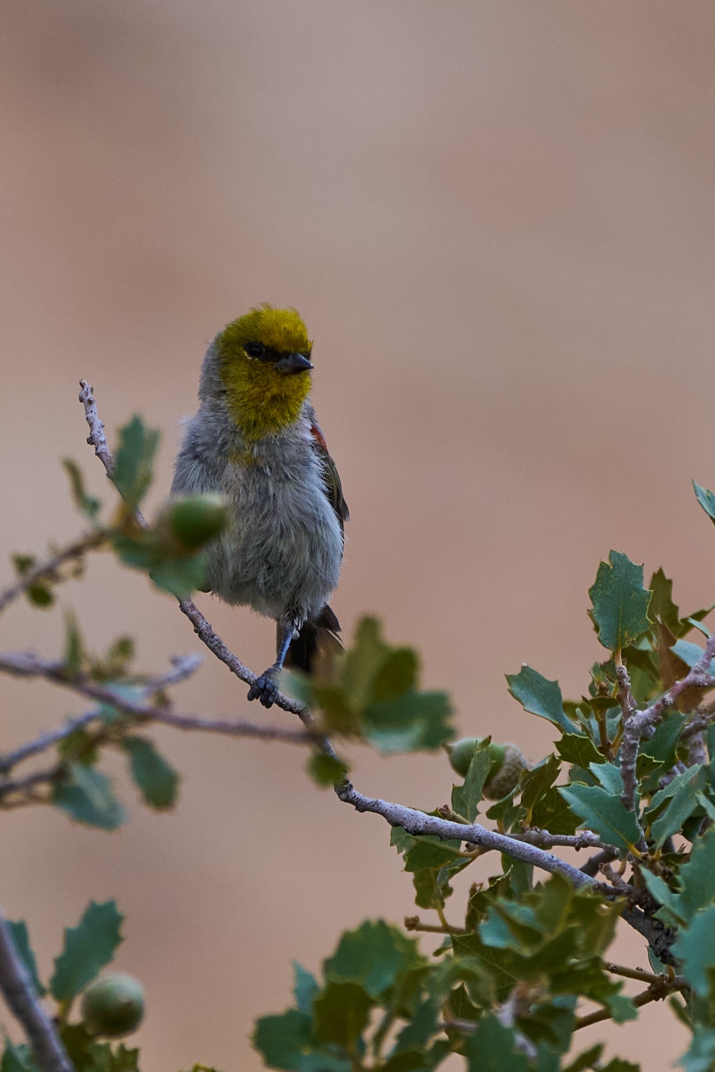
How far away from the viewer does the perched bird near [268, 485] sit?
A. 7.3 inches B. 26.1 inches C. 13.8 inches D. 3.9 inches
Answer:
C. 13.8 inches
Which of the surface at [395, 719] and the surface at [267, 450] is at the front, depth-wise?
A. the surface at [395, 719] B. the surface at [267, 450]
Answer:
A. the surface at [395, 719]
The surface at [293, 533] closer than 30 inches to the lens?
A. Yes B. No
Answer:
A. Yes
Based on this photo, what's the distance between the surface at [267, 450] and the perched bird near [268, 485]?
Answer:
0.3 inches
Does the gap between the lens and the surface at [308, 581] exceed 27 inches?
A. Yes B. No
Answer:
B. No
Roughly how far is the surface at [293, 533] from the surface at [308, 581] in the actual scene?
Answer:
0.5 inches
